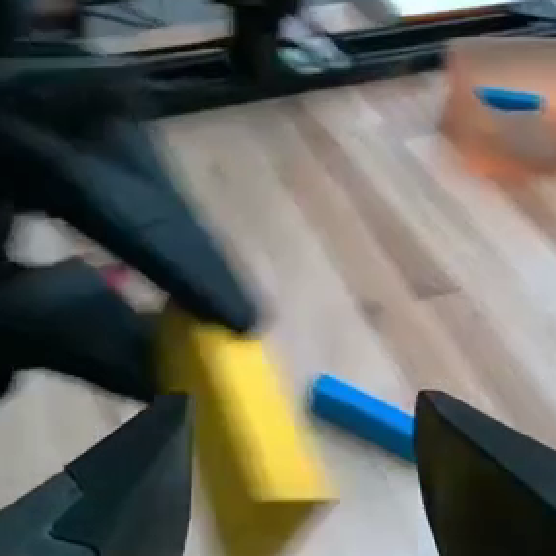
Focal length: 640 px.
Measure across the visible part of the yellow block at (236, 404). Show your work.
Physical size ≈ 5.0 cm
Opposite edges: (207, 322), (287, 544)
Size in the image = sqrt((287 - 207)^2 + (544 - 322)^2) = 236 px
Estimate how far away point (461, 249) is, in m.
0.497
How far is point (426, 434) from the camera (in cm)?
9.8
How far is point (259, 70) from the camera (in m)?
0.621
